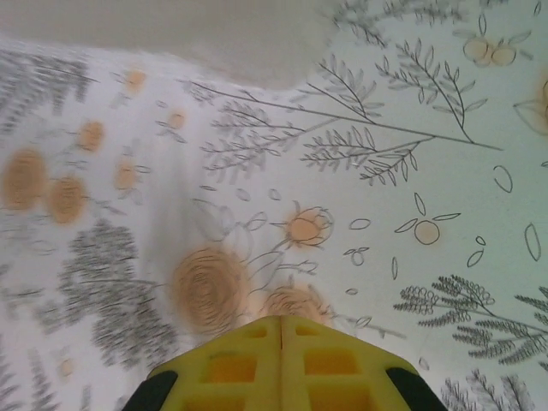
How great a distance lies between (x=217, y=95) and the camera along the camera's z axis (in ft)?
0.555

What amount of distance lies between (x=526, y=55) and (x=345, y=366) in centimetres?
13.6

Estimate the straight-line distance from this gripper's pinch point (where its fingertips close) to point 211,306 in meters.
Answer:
0.068

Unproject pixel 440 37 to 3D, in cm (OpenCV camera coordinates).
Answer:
(6.9, -7.1, 13.9)

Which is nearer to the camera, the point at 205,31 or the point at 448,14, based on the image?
the point at 448,14

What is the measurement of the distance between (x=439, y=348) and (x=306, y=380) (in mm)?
84

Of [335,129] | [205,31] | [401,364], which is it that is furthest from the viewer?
[205,31]

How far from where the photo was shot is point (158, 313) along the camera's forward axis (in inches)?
6.32

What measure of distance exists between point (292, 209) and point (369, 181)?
0.114ft

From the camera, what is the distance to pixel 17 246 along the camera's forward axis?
0.649ft

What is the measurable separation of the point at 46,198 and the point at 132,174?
6.3cm

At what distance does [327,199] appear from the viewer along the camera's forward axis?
0.143 meters

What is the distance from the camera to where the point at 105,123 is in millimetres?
191

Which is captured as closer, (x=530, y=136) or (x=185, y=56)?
(x=530, y=136)

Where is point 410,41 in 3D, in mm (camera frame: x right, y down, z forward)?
(58, -70, 143)

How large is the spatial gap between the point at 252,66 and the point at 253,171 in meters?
0.051

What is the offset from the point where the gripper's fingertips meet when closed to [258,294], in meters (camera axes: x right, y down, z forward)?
(-0.009, 0.004, 0.053)

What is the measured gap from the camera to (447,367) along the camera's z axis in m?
0.120

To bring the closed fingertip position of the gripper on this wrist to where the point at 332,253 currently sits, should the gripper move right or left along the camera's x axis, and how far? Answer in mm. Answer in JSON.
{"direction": "right", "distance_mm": 22}

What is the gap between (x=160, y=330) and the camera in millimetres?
159

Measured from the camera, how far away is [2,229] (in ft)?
0.670

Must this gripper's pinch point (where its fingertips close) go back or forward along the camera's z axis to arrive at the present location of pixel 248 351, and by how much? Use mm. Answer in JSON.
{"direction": "back", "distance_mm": 22}

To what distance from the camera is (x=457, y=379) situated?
0.118 m

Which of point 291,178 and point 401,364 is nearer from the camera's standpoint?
point 401,364

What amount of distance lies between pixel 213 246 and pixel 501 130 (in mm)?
128

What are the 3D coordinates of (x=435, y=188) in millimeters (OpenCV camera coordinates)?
(62, -6, 131)

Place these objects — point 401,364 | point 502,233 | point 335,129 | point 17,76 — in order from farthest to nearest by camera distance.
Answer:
1. point 17,76
2. point 335,129
3. point 502,233
4. point 401,364
